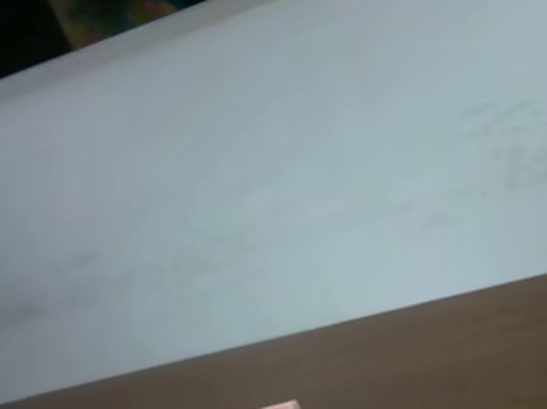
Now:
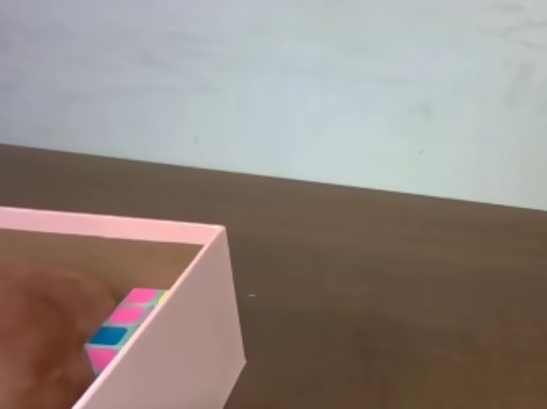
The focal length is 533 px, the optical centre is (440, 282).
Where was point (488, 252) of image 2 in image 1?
[543, 326]
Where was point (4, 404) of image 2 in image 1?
out of view
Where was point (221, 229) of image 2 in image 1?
[294, 404]
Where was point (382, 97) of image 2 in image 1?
[400, 223]
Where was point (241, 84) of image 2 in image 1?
[280, 258]
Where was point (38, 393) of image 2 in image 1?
out of view
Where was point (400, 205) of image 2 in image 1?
[449, 310]
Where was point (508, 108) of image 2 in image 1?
[513, 190]
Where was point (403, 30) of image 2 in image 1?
[397, 162]
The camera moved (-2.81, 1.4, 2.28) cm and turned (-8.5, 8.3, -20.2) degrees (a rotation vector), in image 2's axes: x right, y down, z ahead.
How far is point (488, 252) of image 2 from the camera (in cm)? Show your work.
Match in image 1: (543, 326)
Lens distortion: small
With the camera's turn undone = (543, 326) rotated by (8.5, -8.3, 20.2) degrees = (458, 267)
Disparity in x = 458 - 488 = -30 px
Pixels from centre = 458 - 440 = 18 px
Depth = (focal length * move right - pixels from centre * move ahead) / disparity = (533 * (-2.81) - 18 * 2.28) / (-30) = (-1497.73 - 41.04) / (-30) = -1538.77 / (-30) = 51.3 cm
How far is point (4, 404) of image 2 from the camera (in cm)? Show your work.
Match in image 1: out of view, so can't triangulate
Depth by eye ≈ 26.5 cm
